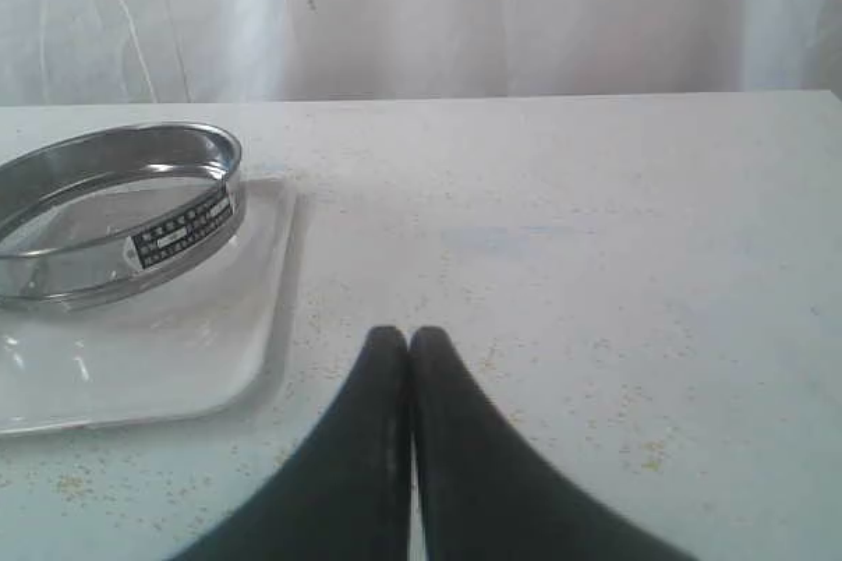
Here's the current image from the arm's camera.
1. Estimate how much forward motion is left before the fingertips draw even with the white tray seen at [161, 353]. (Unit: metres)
Approximately 0.255 metres
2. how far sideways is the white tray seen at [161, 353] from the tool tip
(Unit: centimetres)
Left: 13.8 centimetres
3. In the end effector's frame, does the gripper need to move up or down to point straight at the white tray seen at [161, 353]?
Down
